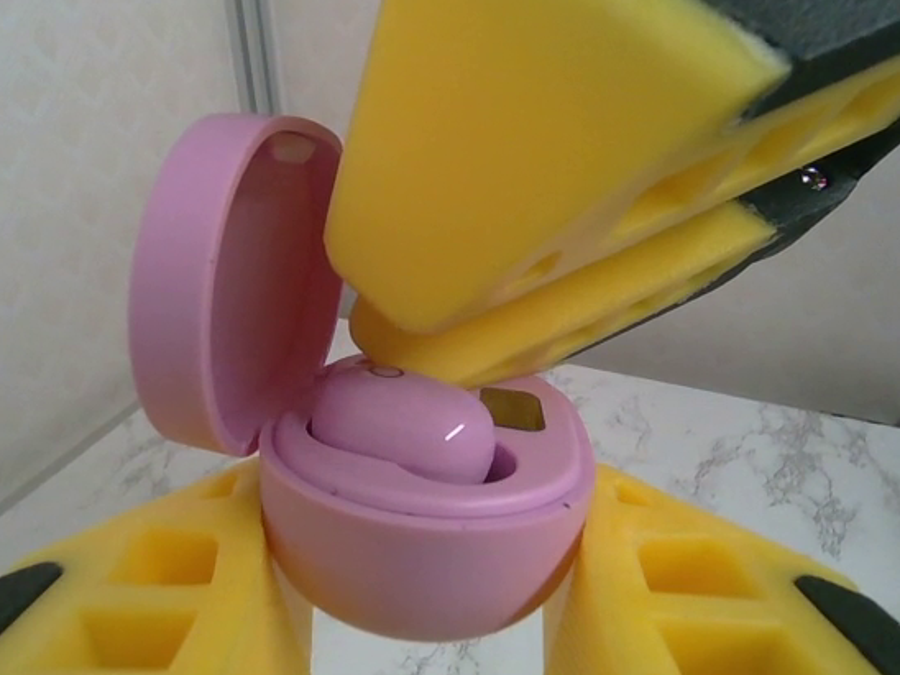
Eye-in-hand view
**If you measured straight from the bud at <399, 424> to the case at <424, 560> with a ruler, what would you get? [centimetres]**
1.4 centimetres

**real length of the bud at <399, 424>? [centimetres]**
2.1 centimetres

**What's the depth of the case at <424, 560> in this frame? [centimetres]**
5.9 centimetres

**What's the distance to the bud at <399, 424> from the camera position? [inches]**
2.6 inches

